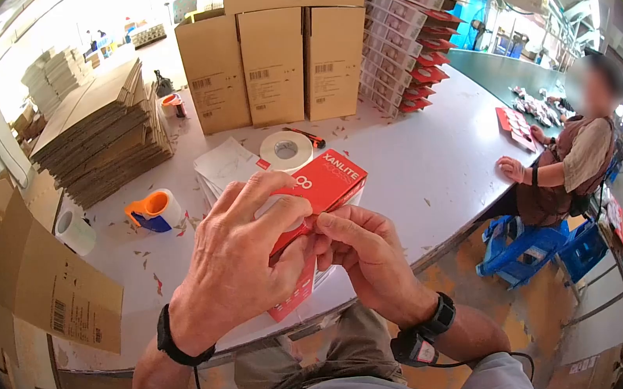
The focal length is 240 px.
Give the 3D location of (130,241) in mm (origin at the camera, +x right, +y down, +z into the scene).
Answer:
(-517, 139, 533)

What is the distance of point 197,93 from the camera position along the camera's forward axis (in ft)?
2.245

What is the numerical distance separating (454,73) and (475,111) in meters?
0.515

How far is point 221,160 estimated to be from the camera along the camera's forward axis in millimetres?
672

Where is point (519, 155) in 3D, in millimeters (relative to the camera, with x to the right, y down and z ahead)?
(991, -174, 812)

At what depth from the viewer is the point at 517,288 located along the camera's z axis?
1131 mm

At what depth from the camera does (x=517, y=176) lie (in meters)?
0.679

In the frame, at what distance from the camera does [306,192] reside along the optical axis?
25.6cm

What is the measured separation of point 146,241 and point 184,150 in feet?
1.182

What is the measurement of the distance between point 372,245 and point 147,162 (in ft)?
2.581

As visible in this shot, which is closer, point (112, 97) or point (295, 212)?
point (295, 212)

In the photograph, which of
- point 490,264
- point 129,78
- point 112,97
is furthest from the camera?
point 490,264

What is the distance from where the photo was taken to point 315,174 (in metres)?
0.268

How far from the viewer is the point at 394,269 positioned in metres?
0.204

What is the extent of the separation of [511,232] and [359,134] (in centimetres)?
113.3

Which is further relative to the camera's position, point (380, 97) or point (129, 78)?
point (380, 97)

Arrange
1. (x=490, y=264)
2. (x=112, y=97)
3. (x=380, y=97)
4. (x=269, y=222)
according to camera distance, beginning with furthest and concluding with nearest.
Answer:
(x=490, y=264) → (x=380, y=97) → (x=112, y=97) → (x=269, y=222)

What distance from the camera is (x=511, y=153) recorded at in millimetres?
818

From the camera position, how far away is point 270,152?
0.717 meters

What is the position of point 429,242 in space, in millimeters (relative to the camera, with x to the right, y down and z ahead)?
(306, 126, 561)

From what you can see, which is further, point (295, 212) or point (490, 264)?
point (490, 264)

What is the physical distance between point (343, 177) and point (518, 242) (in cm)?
140.6

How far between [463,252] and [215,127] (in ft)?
5.126
